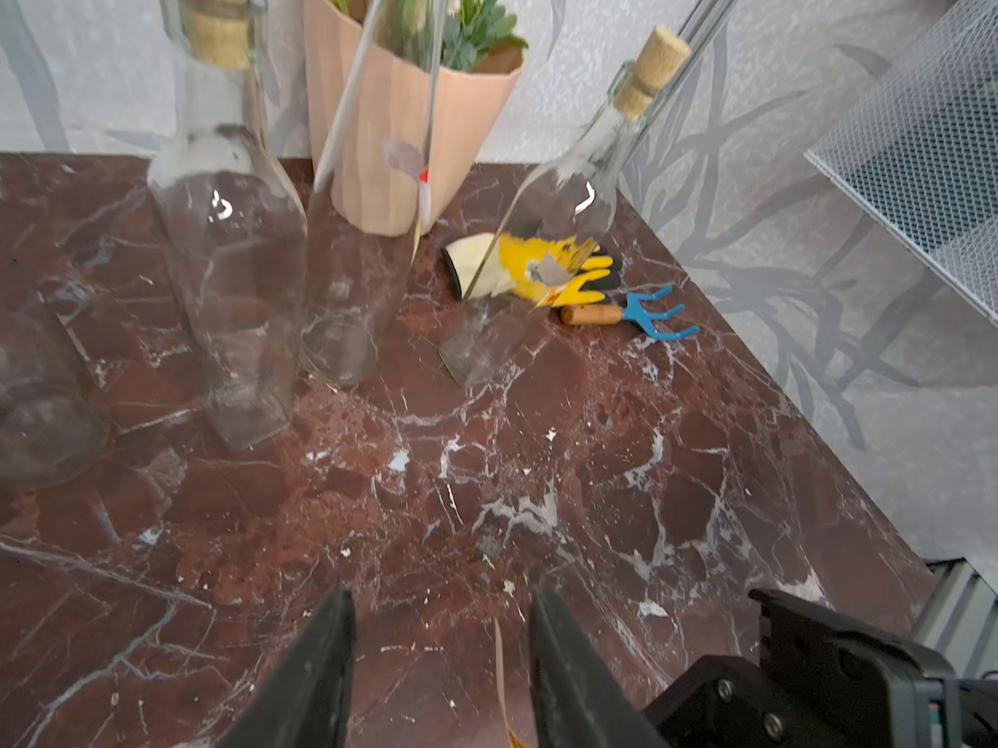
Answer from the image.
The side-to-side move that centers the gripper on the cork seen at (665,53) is 0.112 meters right.
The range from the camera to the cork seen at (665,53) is 0.210 meters.
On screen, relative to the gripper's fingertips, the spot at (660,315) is higher.
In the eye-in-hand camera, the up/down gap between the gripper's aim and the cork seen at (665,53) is 0.127 meters up.
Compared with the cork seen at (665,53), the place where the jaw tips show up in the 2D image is lower.
